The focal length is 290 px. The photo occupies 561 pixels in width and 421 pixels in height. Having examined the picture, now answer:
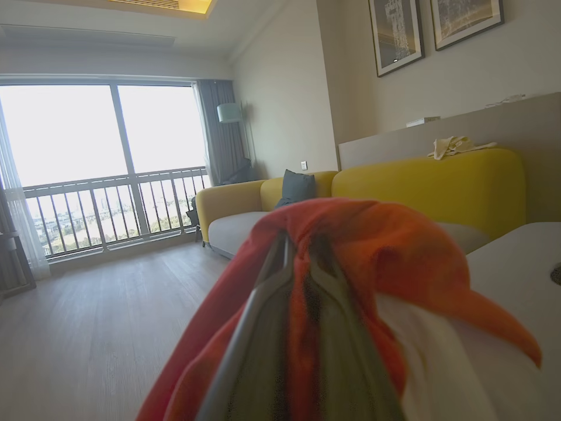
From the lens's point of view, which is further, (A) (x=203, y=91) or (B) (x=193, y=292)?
(A) (x=203, y=91)

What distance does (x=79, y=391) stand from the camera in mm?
1129

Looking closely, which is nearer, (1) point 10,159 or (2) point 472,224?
(2) point 472,224

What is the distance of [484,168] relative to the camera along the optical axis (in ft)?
3.74

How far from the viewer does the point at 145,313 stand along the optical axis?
1.75 meters

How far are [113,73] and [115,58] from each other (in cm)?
16.5

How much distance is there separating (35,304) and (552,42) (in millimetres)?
3661

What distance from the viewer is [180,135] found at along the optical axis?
3674mm

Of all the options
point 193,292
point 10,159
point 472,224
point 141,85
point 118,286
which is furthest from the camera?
point 141,85

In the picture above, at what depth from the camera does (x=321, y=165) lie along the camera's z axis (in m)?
2.58

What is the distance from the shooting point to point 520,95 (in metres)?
1.36

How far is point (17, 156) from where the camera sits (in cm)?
295.9

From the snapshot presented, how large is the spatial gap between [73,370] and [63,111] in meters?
2.89

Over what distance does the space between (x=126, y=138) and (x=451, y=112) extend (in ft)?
10.89

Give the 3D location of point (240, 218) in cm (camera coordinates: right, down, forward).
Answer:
(-33.0, 6.5, 244.8)

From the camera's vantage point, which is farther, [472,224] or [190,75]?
[190,75]

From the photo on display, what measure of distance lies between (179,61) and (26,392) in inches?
132.22

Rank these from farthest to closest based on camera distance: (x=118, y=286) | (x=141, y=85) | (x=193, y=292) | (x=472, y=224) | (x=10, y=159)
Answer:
(x=141, y=85), (x=10, y=159), (x=118, y=286), (x=193, y=292), (x=472, y=224)

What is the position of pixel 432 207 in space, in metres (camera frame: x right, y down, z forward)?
(0.742, -0.015, 1.341)

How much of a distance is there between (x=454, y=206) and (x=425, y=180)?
198 millimetres

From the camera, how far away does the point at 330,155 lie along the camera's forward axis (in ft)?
8.03

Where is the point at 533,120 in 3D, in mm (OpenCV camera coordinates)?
(1145, -411, 1158)

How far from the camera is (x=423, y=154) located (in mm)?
1658
